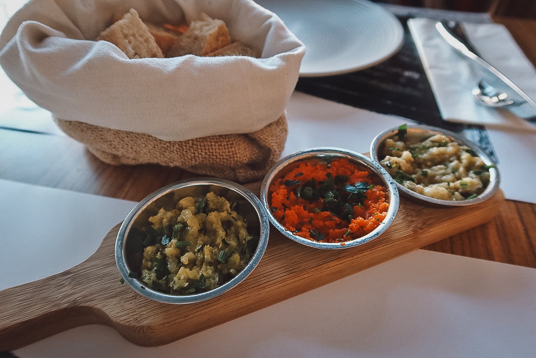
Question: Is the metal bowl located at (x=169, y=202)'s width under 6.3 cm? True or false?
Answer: False.

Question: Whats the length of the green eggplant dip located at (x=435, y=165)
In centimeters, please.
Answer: 7.4 cm.

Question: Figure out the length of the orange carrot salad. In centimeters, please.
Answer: 7.1 cm.

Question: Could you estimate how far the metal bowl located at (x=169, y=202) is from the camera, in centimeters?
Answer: 27.8 cm.

